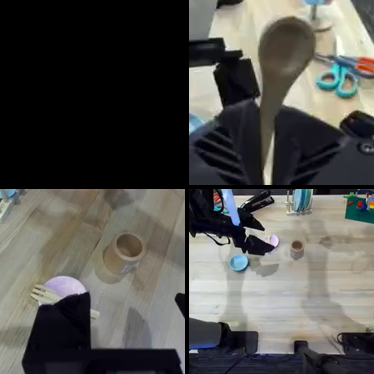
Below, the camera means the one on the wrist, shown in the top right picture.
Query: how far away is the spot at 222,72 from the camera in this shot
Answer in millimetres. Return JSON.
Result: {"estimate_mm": 500}
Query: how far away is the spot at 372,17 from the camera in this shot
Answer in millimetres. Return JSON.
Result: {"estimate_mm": 2779}
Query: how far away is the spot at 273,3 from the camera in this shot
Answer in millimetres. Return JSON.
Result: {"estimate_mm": 1014}
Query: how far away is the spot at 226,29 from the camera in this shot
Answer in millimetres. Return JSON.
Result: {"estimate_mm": 896}
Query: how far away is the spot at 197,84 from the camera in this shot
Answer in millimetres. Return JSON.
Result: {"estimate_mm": 743}
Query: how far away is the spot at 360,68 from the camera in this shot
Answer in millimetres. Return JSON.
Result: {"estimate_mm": 798}
